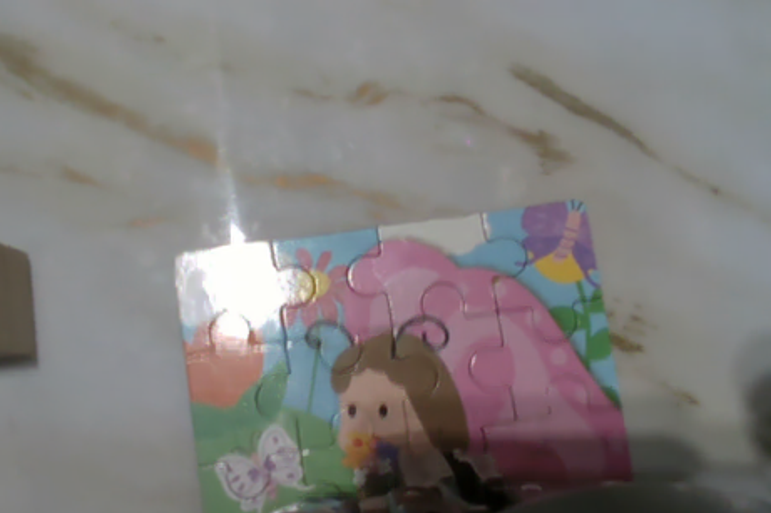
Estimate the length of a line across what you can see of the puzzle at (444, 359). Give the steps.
Real size: about 11.9 cm
Edge pixels: (191, 395), (607, 336)
Apparent size = sqrt((607 - 191)^2 + (395 - 336)^2) = 420 px
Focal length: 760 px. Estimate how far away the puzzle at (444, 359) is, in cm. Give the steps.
Depth = focal length * real size / apparent size = 760 * 11.9 / 420 = 21.5 cm
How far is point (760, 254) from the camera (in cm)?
21.9
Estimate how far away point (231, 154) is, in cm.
22.3
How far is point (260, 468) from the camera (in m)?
0.21
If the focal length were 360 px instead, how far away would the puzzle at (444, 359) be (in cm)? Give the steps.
Depth = focal length * real size / apparent size = 360 * 11.9 / 420 = 10.2 cm
